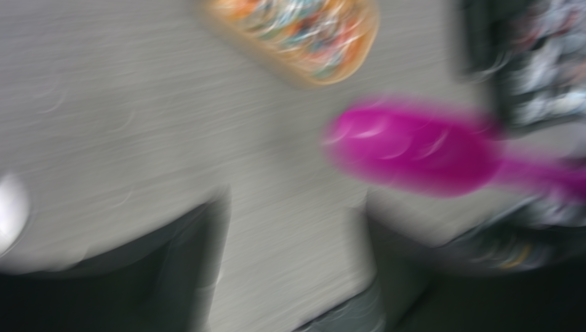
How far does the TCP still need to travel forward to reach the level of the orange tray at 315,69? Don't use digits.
two hundred eight millimetres
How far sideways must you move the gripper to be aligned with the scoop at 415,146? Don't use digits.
right ninety-nine millimetres
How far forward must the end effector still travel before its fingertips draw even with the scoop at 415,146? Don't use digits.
eighty-two millimetres
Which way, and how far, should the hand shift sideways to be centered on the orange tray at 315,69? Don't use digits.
right twenty-six millimetres
